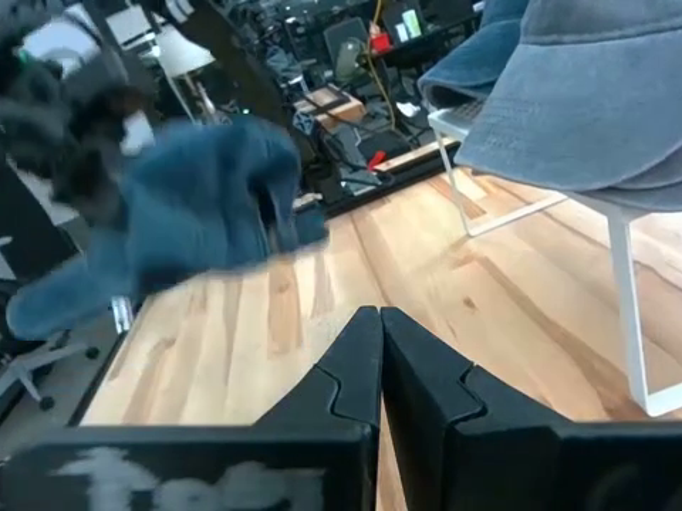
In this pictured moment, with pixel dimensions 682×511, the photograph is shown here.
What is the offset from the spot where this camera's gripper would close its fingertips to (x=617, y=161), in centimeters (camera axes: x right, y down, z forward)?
(11.5, -6.2, 10.1)

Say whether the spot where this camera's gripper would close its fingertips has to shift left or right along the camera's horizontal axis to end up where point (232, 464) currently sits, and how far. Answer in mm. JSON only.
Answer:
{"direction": "left", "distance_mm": 21}

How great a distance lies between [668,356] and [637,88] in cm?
21.1

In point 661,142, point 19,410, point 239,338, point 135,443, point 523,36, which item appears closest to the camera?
point 135,443

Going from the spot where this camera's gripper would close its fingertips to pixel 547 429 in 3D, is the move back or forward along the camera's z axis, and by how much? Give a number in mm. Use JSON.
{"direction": "back", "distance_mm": 69}

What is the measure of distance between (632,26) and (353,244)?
1.607ft

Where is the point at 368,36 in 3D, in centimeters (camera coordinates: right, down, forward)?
(22.9, -181.4, 379.5)

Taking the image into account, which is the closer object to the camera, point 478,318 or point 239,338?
point 478,318

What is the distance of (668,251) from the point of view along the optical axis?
410mm

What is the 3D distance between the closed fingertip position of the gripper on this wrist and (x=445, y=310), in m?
0.37

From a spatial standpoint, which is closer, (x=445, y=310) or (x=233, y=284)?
(x=445, y=310)

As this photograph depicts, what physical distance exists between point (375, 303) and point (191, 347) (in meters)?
0.25

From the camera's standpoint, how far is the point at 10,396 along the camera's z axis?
2.68 metres

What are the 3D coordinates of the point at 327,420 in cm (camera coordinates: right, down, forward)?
(-0.2, 2.1, 5.8)

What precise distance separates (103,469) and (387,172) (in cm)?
81.7

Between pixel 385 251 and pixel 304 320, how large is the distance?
0.493ft

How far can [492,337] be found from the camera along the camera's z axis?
0.40 m

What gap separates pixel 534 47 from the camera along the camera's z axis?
0.25 meters

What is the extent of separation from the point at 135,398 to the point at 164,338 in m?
0.12

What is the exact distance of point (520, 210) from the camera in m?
0.58

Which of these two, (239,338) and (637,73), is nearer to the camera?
(637,73)

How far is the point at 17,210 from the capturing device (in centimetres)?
310.8

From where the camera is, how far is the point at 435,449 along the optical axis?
2.64 inches

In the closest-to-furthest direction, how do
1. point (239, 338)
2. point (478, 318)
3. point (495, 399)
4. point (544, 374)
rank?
point (495, 399) → point (544, 374) → point (478, 318) → point (239, 338)

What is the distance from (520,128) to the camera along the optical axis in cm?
24.4

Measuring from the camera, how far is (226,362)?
53.0 cm

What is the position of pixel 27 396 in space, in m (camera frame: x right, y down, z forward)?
(-1.780, 0.803, 2.629)
